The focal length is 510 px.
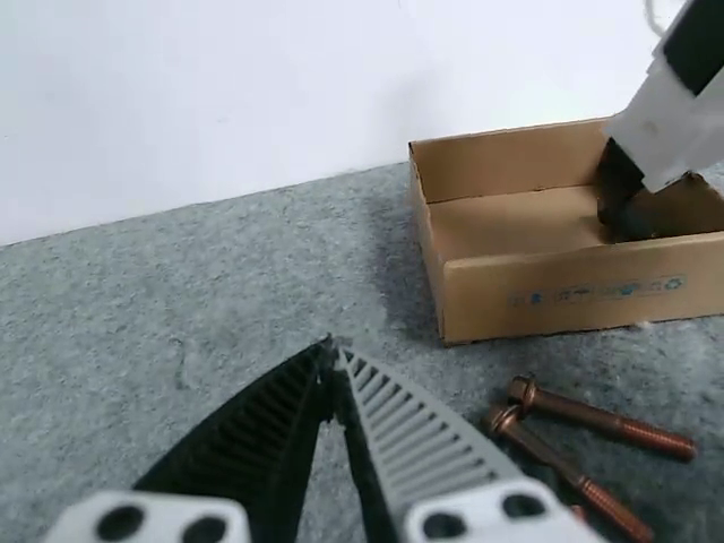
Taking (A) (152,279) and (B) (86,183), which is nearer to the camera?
(A) (152,279)

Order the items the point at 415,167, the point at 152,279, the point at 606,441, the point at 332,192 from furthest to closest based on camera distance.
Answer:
the point at 332,192, the point at 152,279, the point at 415,167, the point at 606,441

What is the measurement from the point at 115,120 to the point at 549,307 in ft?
1.179

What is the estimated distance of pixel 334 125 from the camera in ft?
1.433

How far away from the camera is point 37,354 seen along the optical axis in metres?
0.330

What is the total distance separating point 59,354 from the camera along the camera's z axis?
0.327 m

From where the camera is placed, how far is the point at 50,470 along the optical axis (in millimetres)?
255

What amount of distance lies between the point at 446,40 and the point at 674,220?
220mm

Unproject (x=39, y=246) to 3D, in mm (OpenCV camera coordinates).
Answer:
(-285, -23, 450)

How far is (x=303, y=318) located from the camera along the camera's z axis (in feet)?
1.025

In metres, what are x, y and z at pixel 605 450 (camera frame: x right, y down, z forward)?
(0.102, 0.075, 0.215)

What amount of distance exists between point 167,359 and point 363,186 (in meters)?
0.214

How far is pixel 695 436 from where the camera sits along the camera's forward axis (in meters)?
0.213

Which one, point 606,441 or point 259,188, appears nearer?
point 606,441

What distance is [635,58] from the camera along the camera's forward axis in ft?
1.431

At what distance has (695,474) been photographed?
20.1 centimetres

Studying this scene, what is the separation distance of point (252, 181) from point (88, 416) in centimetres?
24.5
